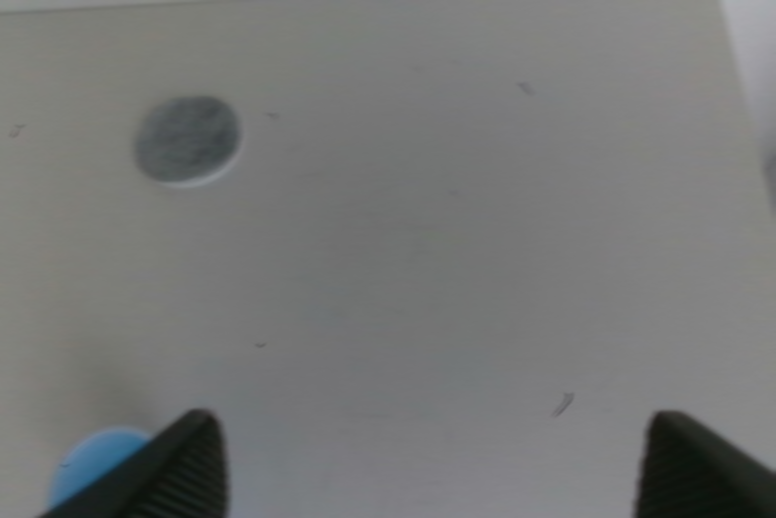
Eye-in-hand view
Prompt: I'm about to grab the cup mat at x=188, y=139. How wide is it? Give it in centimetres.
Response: 9.2 cm

